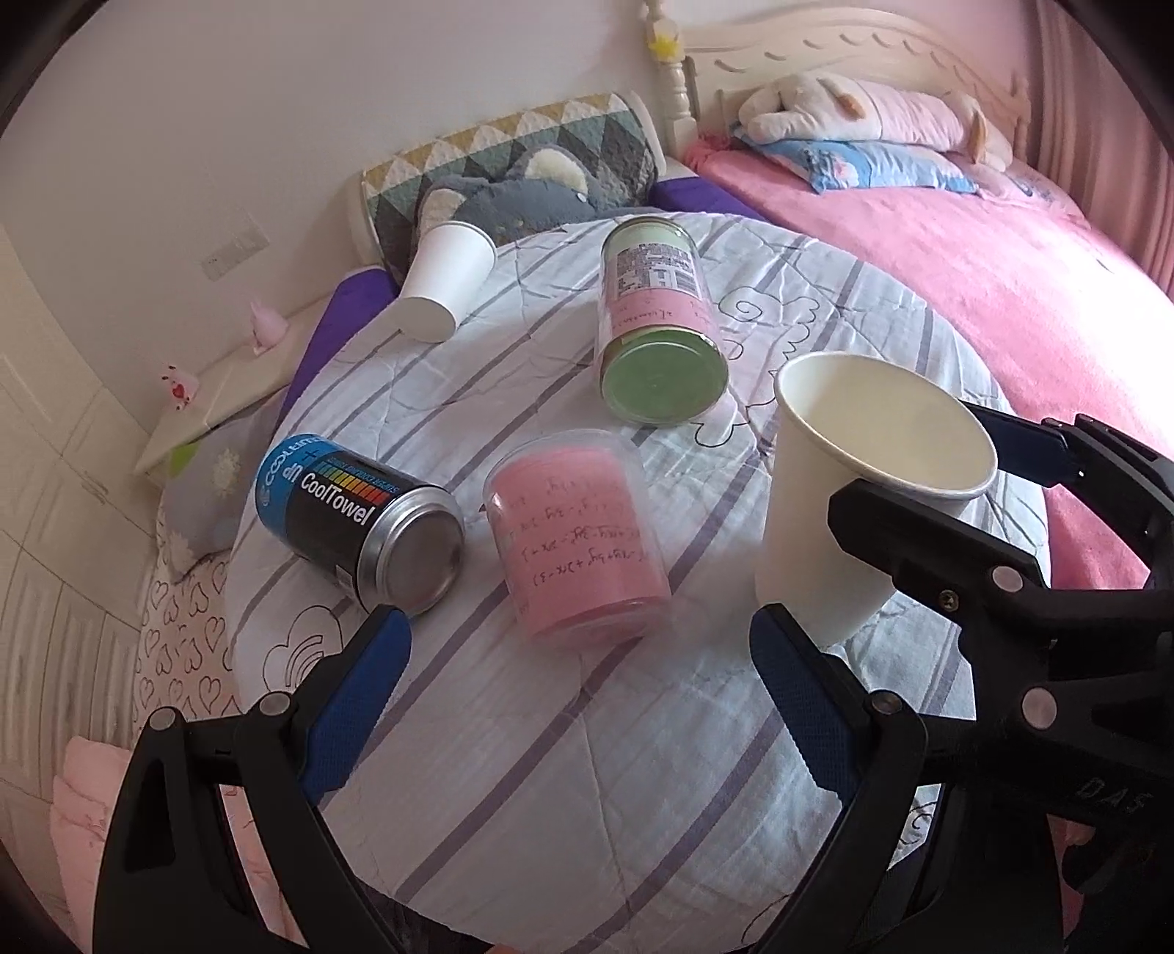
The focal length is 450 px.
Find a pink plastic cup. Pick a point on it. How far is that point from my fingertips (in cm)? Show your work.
Where the fingertips would meet: pixel (575, 600), depth ~ 13.1 cm
Pink plastic cup: pixel (569, 498), depth ~ 15.7 cm
Ahead = object depth - fingertip depth = 15.7 - 13.1 = 2.6 cm
Right of the fingertips ~ -0.2 cm
Down from the fingertips ~ -2.9 cm
Distance = sqrt(ahead**2 + right**2 + down**2) = sqrt(2.6**2 + (-0.2)**2 + (-2.9)**2) = 3.9 cm
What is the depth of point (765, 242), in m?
0.33
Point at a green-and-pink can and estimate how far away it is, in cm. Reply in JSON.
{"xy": [662, 362], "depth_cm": 20.4}
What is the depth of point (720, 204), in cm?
70.5
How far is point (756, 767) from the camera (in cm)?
13.0
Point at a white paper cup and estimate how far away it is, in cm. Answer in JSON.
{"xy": [454, 260], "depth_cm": 31.8}
